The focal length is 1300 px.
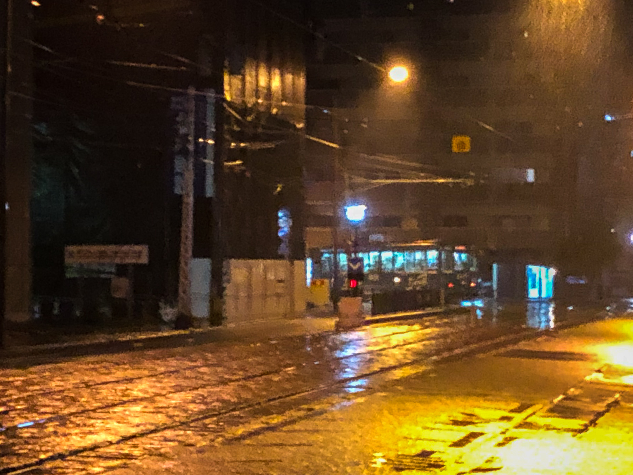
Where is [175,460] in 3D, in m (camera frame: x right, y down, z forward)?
(-1.41, 2.24, 13.04)

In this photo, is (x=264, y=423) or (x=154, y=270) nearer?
(x=264, y=423)

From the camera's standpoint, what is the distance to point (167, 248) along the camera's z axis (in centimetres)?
5393

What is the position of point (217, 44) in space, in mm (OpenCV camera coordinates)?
(-4279, -8400, 56443)

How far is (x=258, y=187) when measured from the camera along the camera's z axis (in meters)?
62.5

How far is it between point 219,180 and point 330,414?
127ft

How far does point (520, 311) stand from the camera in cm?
6334

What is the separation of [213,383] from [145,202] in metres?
35.9

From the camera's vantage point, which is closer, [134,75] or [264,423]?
[264,423]

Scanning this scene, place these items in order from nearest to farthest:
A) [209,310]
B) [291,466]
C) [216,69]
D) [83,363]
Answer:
[291,466] → [83,363] → [209,310] → [216,69]

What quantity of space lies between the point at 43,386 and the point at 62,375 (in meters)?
2.25

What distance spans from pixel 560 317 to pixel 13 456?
43570 mm

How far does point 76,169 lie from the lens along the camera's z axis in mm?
56823

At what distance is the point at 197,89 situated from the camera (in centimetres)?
5510

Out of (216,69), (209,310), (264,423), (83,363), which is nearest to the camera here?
(264,423)

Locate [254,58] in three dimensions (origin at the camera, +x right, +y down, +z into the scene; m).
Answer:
(-2.90, -8.29, 60.49)

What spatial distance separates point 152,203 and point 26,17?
51.0ft

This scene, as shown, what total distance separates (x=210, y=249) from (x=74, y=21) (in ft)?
66.5

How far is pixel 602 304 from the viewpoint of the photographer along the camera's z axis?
247 feet

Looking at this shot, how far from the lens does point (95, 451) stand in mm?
13436

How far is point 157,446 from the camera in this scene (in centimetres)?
1395

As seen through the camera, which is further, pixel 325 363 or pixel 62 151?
pixel 62 151

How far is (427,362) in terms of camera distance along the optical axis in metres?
28.2
